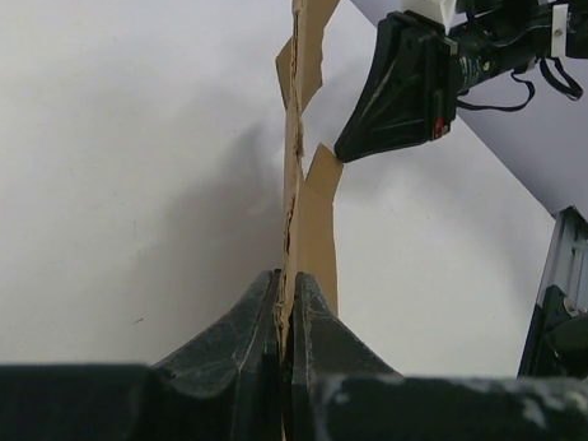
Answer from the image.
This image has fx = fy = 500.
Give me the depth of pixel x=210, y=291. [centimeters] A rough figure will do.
37 cm

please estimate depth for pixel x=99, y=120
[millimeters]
394 mm

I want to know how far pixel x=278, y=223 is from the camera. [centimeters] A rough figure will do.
44 cm

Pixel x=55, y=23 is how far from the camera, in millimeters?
419 mm

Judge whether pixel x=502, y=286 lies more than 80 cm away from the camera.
no

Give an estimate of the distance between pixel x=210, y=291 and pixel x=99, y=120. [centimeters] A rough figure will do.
16 cm

